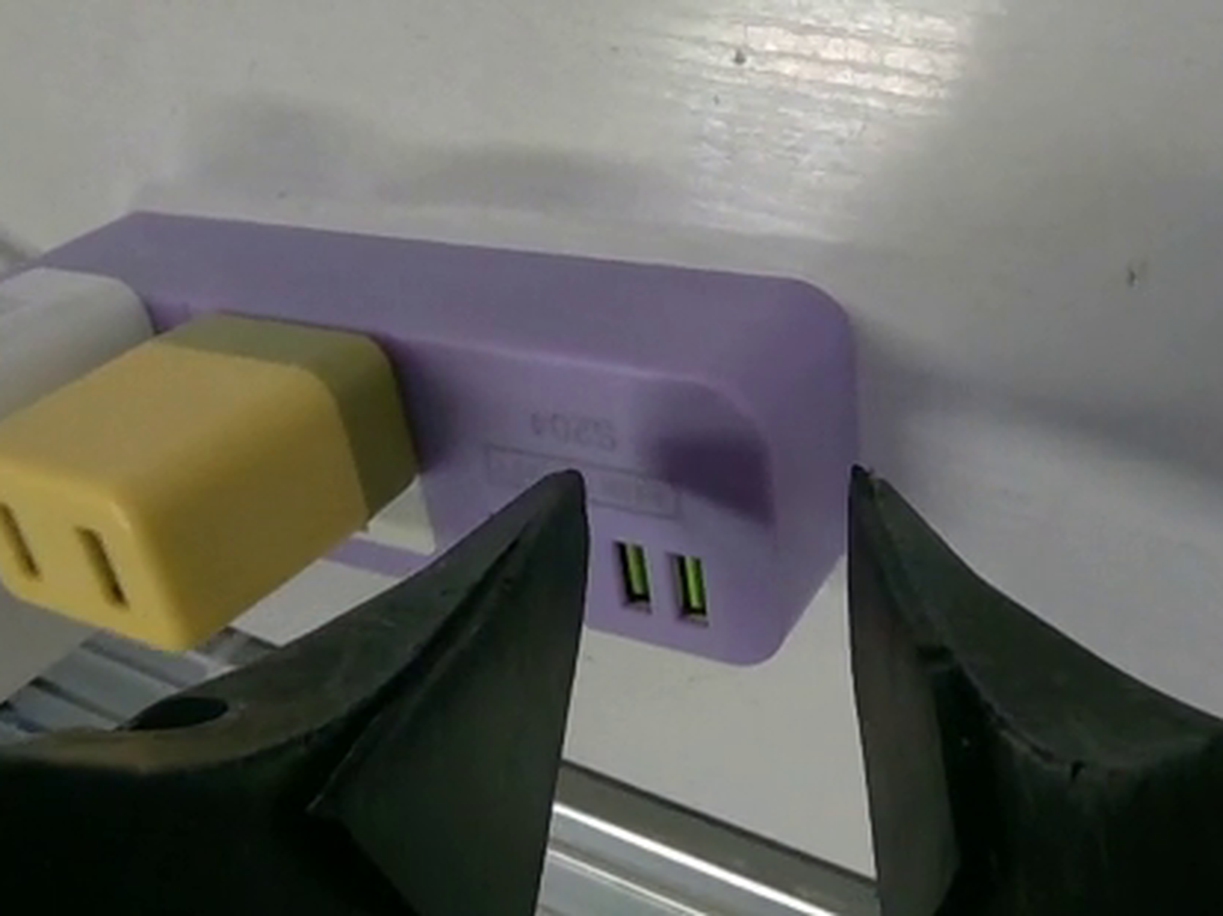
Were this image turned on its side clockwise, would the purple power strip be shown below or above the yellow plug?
below
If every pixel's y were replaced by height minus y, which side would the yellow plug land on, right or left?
left
